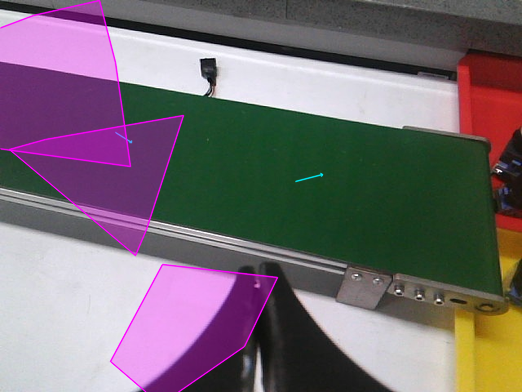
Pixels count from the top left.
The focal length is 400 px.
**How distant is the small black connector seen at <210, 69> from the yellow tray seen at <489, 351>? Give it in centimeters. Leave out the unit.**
42.2

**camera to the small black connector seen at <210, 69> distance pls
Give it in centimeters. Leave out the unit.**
51.9

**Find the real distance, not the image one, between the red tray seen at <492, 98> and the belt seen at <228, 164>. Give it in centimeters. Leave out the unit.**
35.1

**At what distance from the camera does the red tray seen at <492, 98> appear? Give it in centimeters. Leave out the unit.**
49.3

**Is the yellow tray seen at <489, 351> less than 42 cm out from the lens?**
Yes.

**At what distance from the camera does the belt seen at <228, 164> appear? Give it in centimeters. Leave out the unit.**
35.6

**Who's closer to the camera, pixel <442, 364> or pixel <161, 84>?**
pixel <442, 364>

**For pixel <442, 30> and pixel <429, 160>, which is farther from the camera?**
pixel <442, 30>

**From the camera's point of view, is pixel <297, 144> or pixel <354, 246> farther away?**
pixel <297, 144>

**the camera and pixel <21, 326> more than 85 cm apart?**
No.

